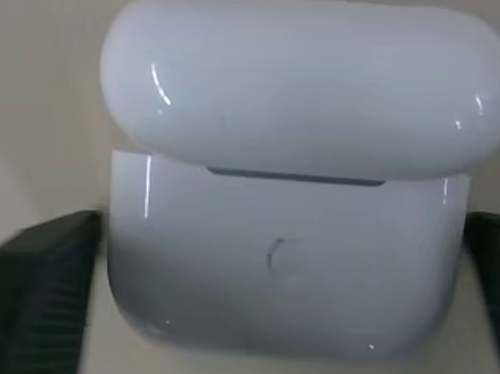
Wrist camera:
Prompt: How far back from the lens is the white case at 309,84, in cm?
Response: around 7.3 cm

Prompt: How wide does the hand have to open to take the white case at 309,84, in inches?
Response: around 2.0 in

